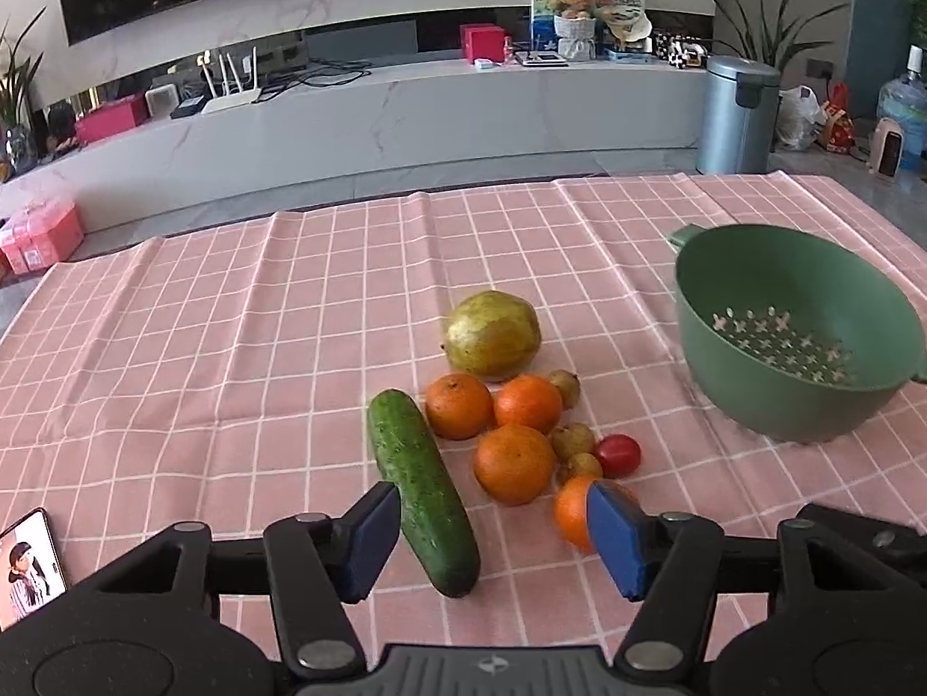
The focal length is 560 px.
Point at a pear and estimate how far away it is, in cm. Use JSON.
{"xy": [492, 335], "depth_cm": 36.7}
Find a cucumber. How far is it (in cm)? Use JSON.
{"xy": [424, 492], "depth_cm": 28.9}
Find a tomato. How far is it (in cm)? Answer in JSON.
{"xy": [617, 455], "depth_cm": 32.3}
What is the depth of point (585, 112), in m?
1.701
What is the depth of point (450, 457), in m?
0.348
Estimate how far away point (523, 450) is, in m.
0.306
